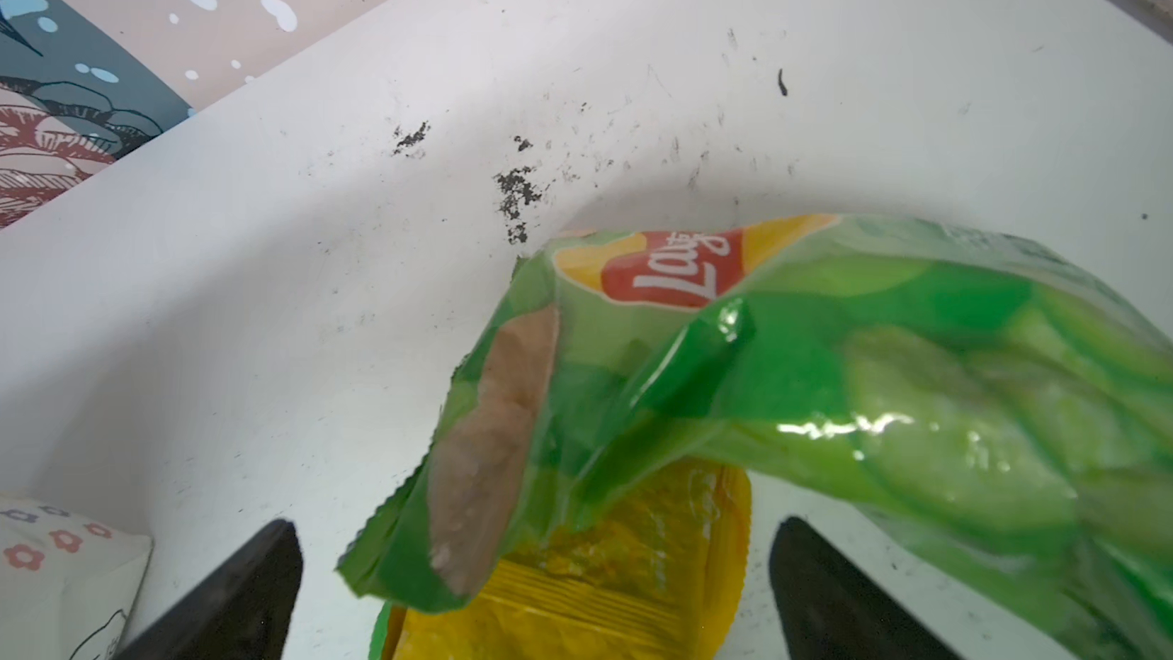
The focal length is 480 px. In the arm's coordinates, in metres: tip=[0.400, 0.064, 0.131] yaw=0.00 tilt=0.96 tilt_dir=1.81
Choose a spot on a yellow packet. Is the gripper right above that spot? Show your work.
Yellow packet: at (603, 614)
Where the gripper would land: (607, 536)
Offset right in the image ≈ -0.001 m
Offset up in the image ≈ -0.019 m
Image right, in the arm's axes = (cos(yaw), sin(yaw)) = (cos(0.00), sin(0.00)) = (1.000, 0.000)
Image up, in the arm's axes = (-sin(yaw), cos(yaw)) = (0.000, 1.000)
Move = offset right × image right + offset up × image up = -0.001 × (1.000, 0.000) + (-0.019) × (0.000, 1.000) = (-0.001, -0.019) m
Target = tip + move = (0.400, 0.064) + (-0.001, -0.019) = (0.399, 0.045) m
Length of the move = √((-0.001)² + (-0.019)²) = 0.019 m
Lined up (within 0.02 m)? 0.019 < 0.02, so yes
